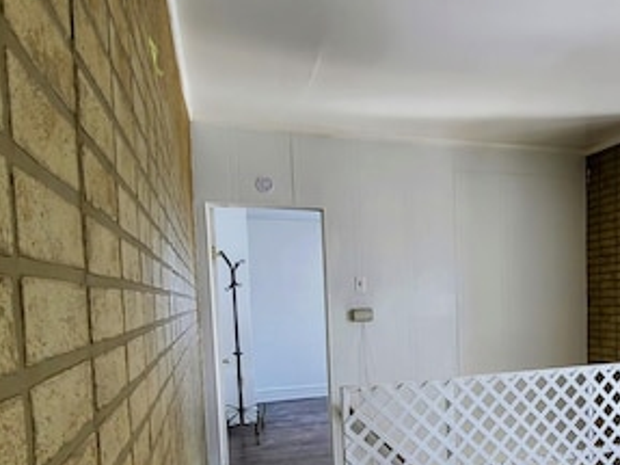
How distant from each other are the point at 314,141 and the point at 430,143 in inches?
35.4

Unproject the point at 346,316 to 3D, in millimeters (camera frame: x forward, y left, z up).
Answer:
(4282, -293, -630)

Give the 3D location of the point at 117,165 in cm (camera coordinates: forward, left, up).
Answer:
(94, 26, 8)

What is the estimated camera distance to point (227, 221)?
6907mm

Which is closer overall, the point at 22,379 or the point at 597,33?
the point at 22,379

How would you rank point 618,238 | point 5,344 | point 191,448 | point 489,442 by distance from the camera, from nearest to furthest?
point 5,344
point 191,448
point 489,442
point 618,238

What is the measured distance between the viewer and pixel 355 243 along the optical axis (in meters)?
4.37

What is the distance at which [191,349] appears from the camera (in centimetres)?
301

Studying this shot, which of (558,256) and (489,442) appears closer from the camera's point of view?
(489,442)

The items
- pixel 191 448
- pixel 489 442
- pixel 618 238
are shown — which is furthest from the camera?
pixel 618 238

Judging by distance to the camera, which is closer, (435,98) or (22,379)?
(22,379)

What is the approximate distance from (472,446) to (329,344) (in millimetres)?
1268

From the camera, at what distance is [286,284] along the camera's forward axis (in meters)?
7.65

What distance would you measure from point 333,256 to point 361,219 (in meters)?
0.35

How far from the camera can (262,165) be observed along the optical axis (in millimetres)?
4344

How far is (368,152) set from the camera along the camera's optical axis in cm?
449

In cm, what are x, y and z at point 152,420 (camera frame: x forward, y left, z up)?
(113, 29, -36)

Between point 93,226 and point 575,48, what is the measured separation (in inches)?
111

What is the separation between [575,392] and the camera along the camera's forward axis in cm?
365

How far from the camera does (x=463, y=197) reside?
15.1 feet

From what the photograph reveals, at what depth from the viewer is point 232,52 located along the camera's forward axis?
3.20 metres

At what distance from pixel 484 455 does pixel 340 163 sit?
231 cm

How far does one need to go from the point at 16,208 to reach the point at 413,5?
2.41 meters
